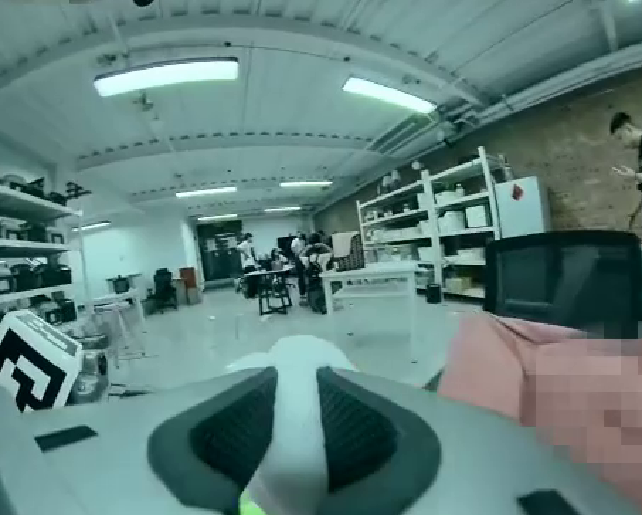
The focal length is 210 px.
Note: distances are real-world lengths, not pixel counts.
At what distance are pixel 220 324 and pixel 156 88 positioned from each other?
10.651ft

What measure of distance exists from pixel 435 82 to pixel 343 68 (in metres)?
1.02

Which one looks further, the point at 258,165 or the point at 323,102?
the point at 258,165

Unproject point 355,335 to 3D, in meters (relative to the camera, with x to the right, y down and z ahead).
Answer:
(0.383, 0.857, 2.271)

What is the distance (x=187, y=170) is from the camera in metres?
3.49

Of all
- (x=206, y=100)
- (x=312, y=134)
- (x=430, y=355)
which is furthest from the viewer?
(x=312, y=134)

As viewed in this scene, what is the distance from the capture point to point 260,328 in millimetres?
2800

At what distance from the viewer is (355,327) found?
2.51 meters

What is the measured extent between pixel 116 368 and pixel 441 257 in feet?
14.62

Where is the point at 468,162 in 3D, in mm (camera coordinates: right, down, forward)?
(1876, -1201, 2336)

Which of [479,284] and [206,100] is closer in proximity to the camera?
[206,100]

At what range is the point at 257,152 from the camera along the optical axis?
3484 mm

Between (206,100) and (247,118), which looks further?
(247,118)

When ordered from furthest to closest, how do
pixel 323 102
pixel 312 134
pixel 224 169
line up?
pixel 224 169, pixel 312 134, pixel 323 102

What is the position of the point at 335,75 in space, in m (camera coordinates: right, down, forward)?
(0.191, -1.994, 1.963)

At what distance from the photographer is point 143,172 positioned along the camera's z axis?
2.99 metres

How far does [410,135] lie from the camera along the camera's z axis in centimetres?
302.4

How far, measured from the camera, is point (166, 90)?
5.063ft

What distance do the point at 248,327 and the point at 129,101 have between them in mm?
3188

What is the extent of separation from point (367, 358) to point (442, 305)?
5.468 ft

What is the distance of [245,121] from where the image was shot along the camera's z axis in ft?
8.28

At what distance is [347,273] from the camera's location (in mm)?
1751

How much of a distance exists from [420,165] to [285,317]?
3211 mm
